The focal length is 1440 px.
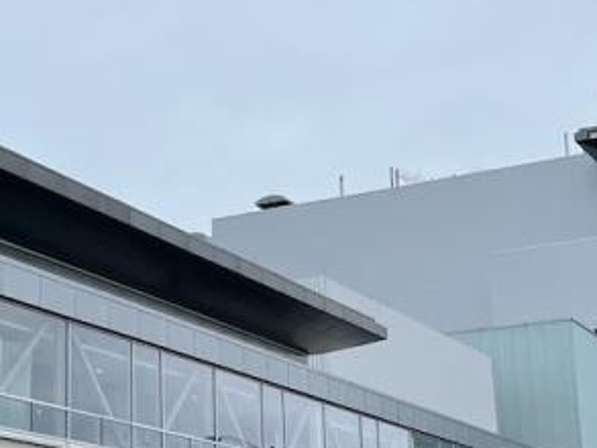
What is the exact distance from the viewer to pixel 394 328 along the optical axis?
56.9 meters

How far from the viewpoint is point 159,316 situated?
102 feet

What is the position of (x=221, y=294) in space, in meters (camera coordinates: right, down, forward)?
(-2.06, 1.86, 37.86)

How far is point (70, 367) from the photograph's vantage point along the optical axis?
2809 centimetres

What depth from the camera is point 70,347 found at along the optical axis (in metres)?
28.2

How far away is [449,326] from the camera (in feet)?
261

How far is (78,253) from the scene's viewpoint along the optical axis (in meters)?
32.5

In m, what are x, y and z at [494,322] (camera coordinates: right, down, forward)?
(10.04, 5.17, 76.22)

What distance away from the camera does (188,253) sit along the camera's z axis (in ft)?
114

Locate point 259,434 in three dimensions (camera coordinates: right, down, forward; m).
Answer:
(-0.95, 5.10, 34.70)

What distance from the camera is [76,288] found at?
93.6ft

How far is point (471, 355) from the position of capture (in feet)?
204

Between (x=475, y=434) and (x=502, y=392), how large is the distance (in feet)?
59.0
